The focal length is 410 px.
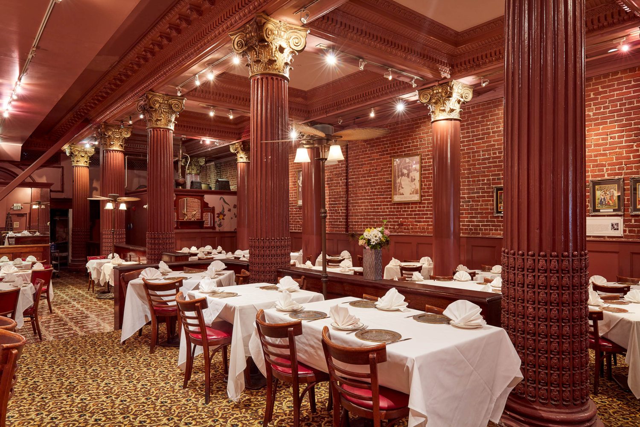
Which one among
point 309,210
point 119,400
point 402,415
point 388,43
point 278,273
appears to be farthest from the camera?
point 309,210

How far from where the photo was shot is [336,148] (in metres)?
4.17

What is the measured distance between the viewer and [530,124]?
2816 millimetres

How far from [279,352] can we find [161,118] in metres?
6.22

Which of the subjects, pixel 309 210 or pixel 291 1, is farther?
pixel 309 210

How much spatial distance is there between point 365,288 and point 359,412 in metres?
2.13

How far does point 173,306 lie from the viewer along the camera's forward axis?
16.5 feet

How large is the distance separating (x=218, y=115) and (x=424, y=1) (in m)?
7.06

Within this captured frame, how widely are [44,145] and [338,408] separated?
1504 cm

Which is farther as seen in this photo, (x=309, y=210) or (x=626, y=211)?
(x=309, y=210)

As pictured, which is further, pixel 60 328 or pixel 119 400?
pixel 60 328

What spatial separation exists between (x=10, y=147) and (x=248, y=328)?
1160cm

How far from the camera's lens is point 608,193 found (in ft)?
22.0

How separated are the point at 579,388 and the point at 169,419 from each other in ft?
9.67

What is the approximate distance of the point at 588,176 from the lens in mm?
6969

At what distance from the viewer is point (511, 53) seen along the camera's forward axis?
2961 mm

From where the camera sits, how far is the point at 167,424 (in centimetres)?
315

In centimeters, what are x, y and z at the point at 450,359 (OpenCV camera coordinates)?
(74, 83, 234)

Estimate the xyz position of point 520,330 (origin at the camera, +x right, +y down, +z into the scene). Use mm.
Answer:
(1363, 794, 2812)

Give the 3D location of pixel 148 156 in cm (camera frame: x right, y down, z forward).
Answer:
(-330, -110, 794)

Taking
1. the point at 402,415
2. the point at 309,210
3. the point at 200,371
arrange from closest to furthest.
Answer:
the point at 402,415, the point at 200,371, the point at 309,210

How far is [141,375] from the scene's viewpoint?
424 cm

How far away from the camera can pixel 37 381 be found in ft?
13.5
